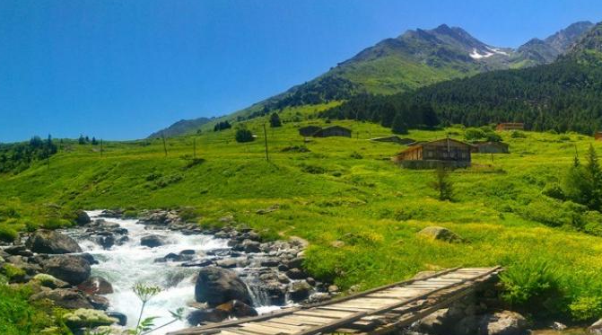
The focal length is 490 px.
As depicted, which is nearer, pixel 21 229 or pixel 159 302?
pixel 159 302

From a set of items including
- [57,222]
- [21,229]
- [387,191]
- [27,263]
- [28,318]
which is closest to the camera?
[28,318]

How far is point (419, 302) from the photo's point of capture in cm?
1564

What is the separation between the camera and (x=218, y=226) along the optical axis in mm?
42171

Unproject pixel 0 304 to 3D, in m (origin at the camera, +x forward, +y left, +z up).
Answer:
(11.52, 6.98, -3.18)

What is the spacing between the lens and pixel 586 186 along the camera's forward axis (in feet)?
191

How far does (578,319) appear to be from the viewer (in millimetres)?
18730

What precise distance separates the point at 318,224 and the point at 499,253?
15.4 meters

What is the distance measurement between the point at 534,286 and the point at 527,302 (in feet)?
2.26

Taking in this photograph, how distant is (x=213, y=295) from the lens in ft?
68.0

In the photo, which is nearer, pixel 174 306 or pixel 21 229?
pixel 174 306

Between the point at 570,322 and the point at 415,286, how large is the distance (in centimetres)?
616

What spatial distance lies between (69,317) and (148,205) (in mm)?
57520

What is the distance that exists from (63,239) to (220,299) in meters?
14.1

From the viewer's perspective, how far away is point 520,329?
18346 mm

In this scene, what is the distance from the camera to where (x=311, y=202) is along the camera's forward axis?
172 feet

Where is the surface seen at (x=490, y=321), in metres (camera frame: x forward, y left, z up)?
(18.60, -7.23, -5.90)

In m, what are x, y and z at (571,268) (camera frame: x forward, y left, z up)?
(22.59, -12.59, -4.72)

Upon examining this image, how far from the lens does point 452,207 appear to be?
4949cm

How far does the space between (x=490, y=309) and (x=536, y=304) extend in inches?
72.8

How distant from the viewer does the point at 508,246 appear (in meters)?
29.2

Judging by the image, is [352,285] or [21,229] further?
[21,229]

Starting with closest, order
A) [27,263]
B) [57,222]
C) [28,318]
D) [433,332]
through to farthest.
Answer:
[28,318], [433,332], [27,263], [57,222]
